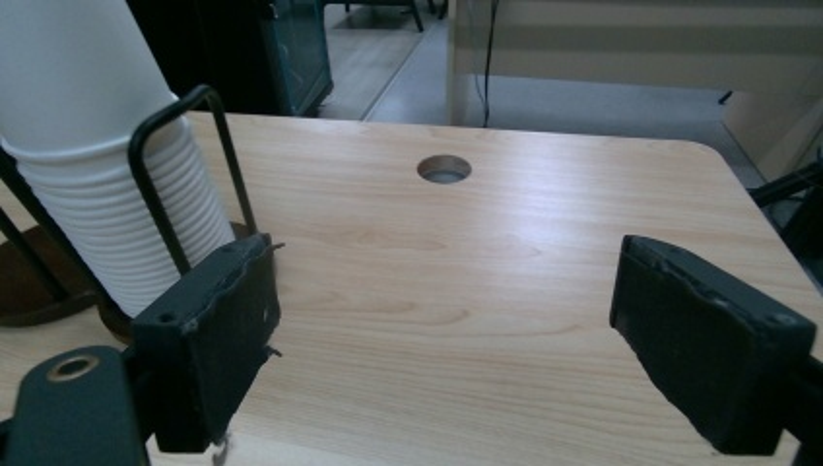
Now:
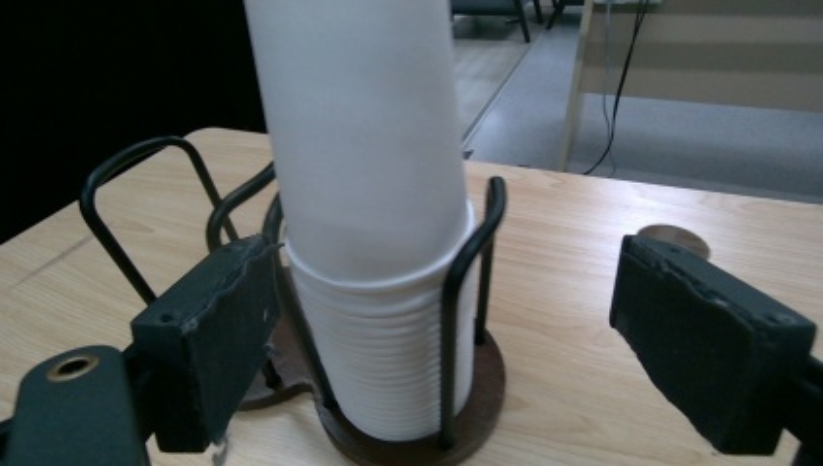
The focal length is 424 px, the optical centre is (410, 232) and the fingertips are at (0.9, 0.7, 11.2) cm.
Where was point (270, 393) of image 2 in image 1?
[57, 306]
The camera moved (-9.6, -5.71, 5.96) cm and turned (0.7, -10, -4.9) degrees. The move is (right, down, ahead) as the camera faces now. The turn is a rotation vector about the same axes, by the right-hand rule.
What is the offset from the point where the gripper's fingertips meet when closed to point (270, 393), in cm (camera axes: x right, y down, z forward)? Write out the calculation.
Same point in image 1: (57, 306)
Lens distortion: small
Corrected for the turn = (57, 306) rotated by (-0.7, 10, 4.9) degrees = (162, 278)
Shift in y = 278 − 393 = -115 px
Pixels from centre = 278 − 232 = 46 px
Depth = (focal length × move down − pixels from centre × move ahead) ÷ shift = (424 × (-5.71) − 46 × 5.96) ÷ (-115) = (-2421.04 − 274.16) ÷ (-115) = -2695.2 ÷ (-115) = 23.4 cm
Right of the camera = (x − centre x) × depth ÷ focal length = (270 − 410) × 23.4 ÷ 424 = -7.7 cm
Down from the camera = (y − centre y) × depth ÷ focal length = (393 − 232) × 23.4 ÷ 424 = 8.9 cm
Offset = (right, down, depth) − fingertips = (-7.7, 8.9, 23.4) − (0.9, 0.7, 11.2) = (-8.6, 8.2, 12.2) cm
Between the fingers? no
